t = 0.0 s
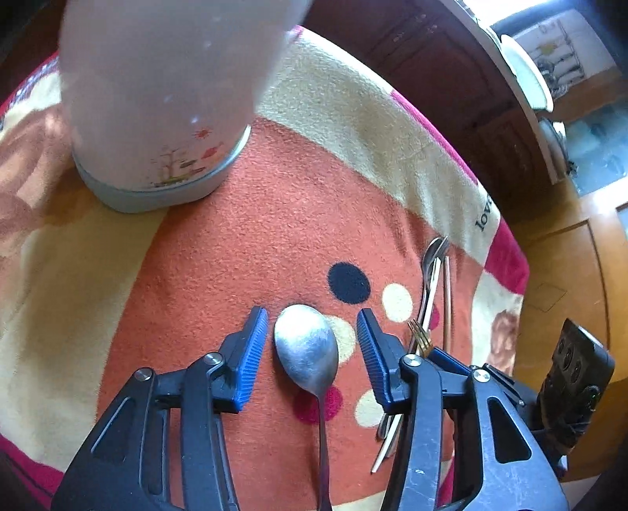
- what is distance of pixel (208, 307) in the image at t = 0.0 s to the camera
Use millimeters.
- approximately 111 millimeters
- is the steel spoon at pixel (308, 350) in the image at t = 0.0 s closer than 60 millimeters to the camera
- no
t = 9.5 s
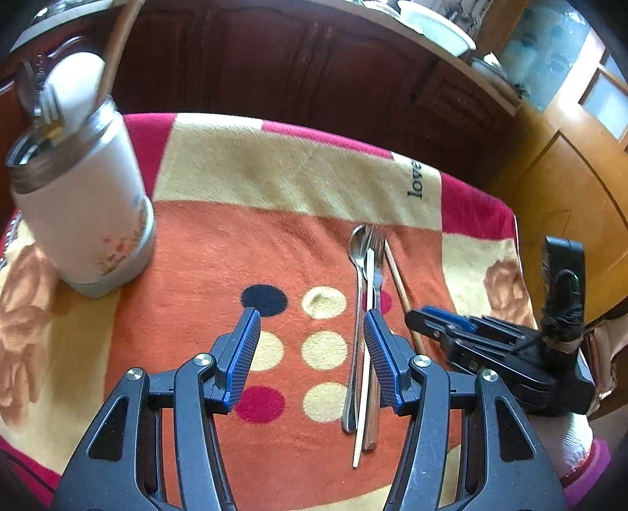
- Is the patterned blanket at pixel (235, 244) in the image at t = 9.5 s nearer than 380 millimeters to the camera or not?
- yes
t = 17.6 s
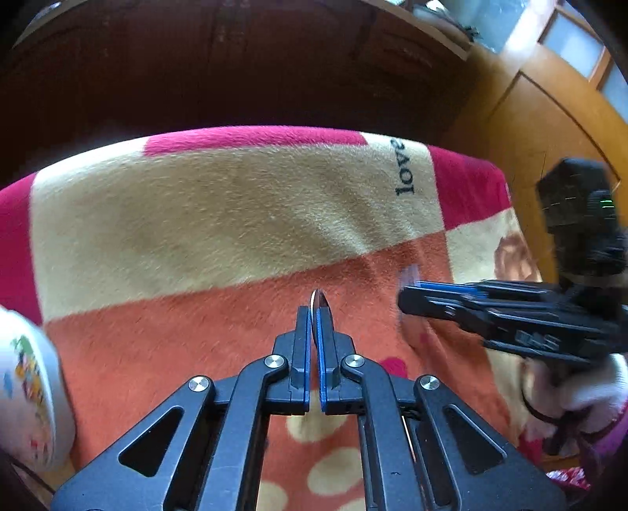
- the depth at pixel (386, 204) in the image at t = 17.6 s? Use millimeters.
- approximately 179 millimeters
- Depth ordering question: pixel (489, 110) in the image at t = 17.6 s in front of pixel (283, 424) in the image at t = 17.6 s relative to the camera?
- no
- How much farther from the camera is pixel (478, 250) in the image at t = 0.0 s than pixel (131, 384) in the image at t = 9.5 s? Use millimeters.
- 203 millimeters
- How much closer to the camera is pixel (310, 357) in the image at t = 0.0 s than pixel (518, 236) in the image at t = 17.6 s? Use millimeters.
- 147 millimeters
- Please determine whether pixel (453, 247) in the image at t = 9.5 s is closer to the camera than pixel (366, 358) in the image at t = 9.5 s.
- no
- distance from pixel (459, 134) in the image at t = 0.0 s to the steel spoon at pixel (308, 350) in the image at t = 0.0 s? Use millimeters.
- approximately 989 millimeters
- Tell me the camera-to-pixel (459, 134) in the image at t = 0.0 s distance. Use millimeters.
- approximately 723 millimeters
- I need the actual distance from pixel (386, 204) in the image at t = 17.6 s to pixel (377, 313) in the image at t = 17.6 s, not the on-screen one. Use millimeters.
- approximately 84 millimeters
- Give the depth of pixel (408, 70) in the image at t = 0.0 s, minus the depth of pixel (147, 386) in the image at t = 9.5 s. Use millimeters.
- 523 millimeters
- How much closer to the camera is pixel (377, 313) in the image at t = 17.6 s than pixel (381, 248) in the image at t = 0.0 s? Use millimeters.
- 27 millimeters
